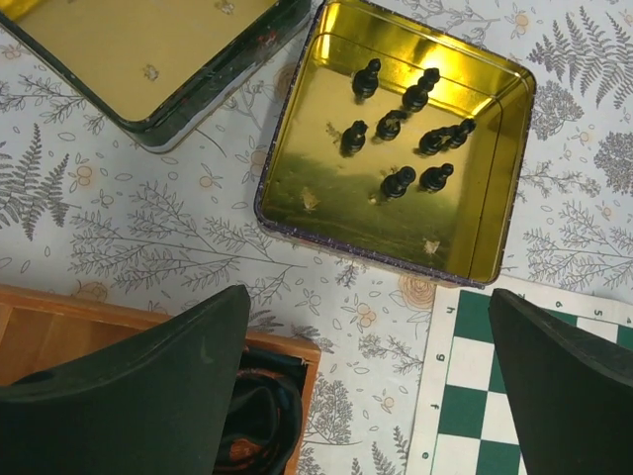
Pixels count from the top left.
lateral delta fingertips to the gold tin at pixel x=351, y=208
left 1.8 cm
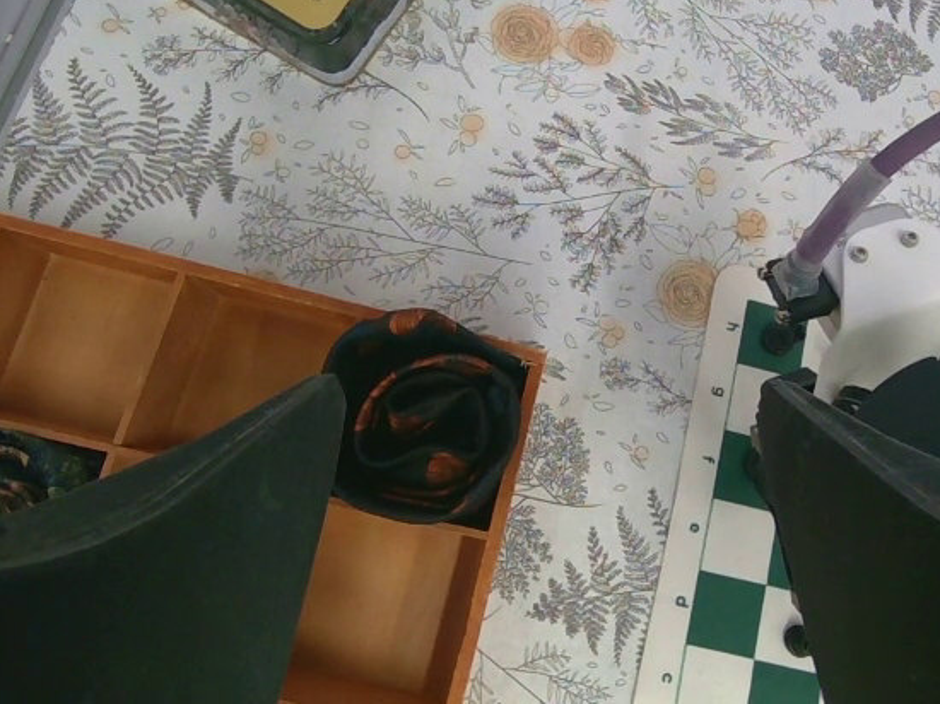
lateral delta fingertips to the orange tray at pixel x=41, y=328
left 26.0 cm
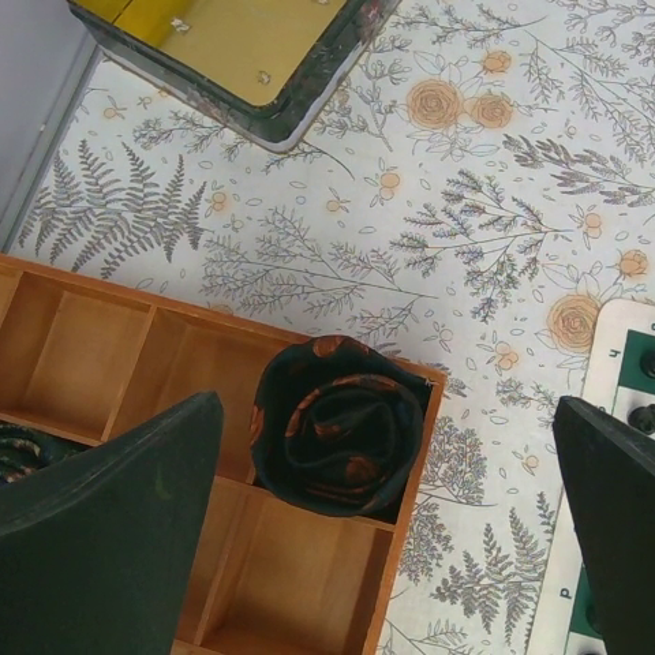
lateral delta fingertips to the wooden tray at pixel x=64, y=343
left 21.4 cm
